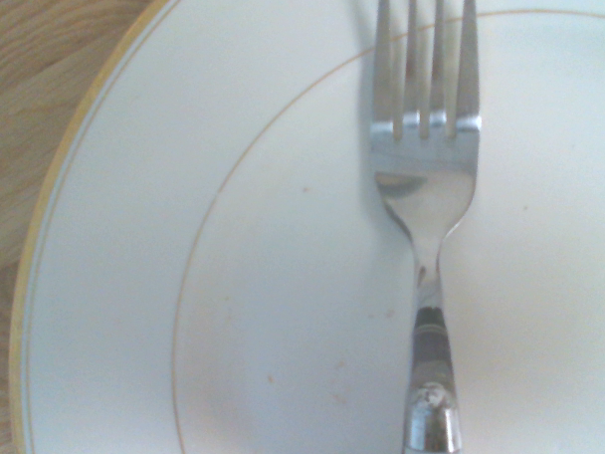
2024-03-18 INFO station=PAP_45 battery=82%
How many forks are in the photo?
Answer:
One fork
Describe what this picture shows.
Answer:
A shiny metal fork lies on a white plate with a gold-coloured rim and a few small crumbs or specks, on a surface that looks like wood.
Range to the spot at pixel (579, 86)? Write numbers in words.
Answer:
six inches
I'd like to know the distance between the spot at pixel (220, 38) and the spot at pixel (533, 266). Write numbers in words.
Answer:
four inches
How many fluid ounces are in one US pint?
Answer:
16 fluid ounces
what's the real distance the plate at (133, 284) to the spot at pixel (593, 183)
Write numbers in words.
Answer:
five inches
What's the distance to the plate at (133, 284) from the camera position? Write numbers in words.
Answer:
six inches
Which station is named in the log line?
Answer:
PAP_45
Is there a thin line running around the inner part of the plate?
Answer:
Yes, a thin tan line curves around the inner part of the plate.
